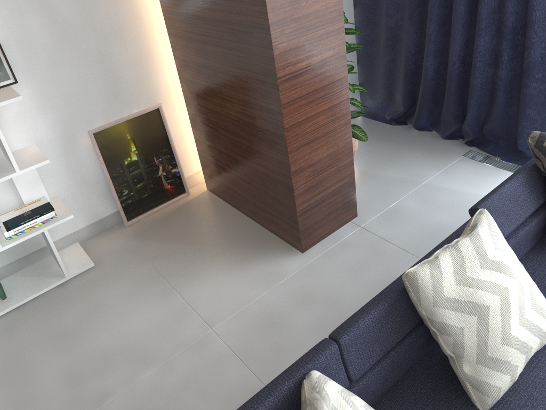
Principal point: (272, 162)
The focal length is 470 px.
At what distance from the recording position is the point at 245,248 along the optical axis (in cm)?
278

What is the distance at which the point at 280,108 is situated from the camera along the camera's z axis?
224cm

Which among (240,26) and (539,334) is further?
(240,26)

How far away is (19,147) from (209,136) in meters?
1.09

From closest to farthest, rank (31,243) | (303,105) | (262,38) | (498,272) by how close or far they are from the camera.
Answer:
(498,272)
(262,38)
(303,105)
(31,243)

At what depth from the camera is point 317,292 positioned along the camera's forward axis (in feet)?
7.84

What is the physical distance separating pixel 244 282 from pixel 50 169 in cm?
134

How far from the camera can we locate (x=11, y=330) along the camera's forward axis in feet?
8.09

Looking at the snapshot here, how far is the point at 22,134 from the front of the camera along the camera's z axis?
2.64 meters

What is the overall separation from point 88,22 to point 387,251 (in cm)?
211

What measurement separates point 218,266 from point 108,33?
4.91 feet

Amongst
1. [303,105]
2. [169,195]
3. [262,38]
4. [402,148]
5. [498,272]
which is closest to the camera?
[498,272]

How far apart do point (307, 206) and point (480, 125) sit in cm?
160

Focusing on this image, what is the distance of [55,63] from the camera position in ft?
8.65

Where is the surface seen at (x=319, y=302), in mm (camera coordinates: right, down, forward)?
(231, 691, 2328)

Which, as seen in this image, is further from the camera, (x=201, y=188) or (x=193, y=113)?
(x=201, y=188)

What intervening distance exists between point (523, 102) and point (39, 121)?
116 inches

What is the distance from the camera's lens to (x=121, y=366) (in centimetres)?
217

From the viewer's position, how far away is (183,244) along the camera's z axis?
2.89 meters

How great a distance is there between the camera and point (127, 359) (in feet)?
7.21

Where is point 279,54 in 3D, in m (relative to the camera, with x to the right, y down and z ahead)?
(0.03, -0.49, 2.12)

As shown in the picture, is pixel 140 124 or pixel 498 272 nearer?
pixel 498 272

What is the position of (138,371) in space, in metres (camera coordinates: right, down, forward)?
(-0.61, 0.94, 2.13)
